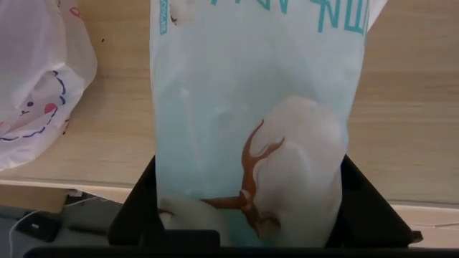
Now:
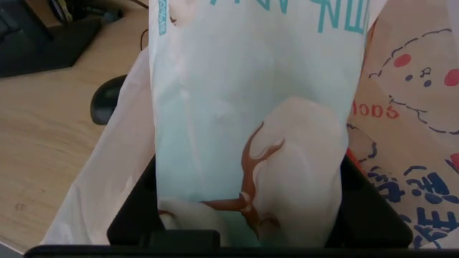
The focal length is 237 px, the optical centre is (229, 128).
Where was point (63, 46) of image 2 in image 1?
out of view
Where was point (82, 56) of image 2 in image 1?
out of view
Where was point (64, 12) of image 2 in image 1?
out of view
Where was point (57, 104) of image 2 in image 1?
out of view
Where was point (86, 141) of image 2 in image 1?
out of view
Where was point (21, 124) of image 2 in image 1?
out of view
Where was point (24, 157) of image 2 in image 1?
out of view
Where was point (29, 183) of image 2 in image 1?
out of view
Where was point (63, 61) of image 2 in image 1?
out of view
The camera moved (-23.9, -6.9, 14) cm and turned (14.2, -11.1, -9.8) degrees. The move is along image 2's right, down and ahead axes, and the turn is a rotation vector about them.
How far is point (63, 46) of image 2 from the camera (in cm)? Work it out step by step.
Match in image 1: out of view, so can't triangulate
Estimated depth ~ 45.4 cm
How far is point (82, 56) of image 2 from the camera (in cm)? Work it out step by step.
Match in image 1: out of view, so can't triangulate
Estimated depth ~ 44.3 cm
